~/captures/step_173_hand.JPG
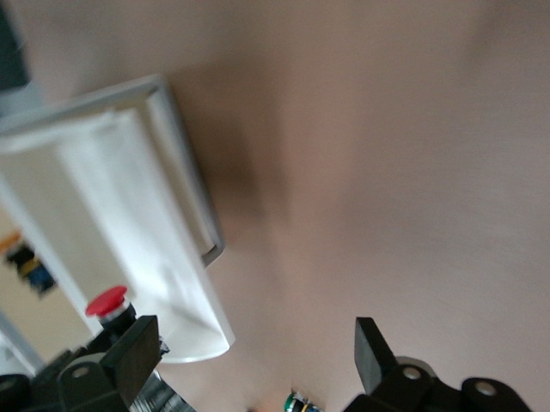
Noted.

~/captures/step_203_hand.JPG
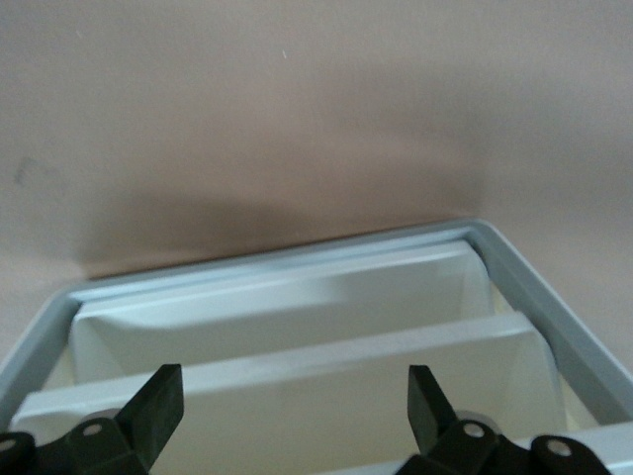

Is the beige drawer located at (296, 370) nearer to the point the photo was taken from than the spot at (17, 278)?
yes
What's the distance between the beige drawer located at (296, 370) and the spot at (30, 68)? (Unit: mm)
191
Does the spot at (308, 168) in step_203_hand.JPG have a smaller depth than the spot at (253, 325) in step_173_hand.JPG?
yes
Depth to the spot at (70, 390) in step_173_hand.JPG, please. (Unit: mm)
99
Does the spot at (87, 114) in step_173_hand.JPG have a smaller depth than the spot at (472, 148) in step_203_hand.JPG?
no
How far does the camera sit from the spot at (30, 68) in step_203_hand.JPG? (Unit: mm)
180
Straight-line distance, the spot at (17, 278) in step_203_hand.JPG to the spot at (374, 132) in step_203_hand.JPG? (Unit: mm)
246
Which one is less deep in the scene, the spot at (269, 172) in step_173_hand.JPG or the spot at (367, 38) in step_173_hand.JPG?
spot at (367, 38) in step_173_hand.JPG
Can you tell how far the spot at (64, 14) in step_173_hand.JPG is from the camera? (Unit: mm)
495
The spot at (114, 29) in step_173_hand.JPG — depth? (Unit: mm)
444
